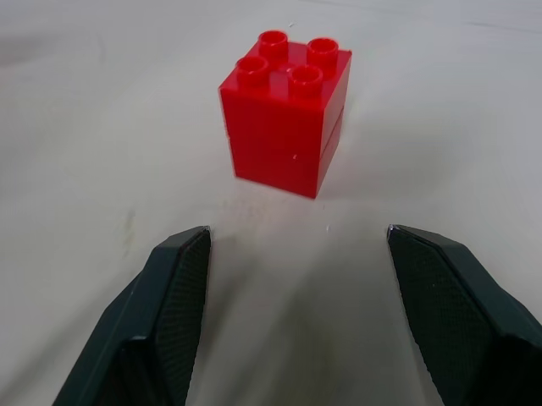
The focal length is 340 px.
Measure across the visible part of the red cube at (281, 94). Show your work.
Actual span: about 4.7 cm
Edge pixels: (268, 185), (290, 42)
Span in pixels = sqrt((290 - 268)^2 + (185 - 42)^2) = 145 px
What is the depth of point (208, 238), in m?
0.10
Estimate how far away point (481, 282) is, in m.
0.07
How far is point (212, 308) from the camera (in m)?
0.09
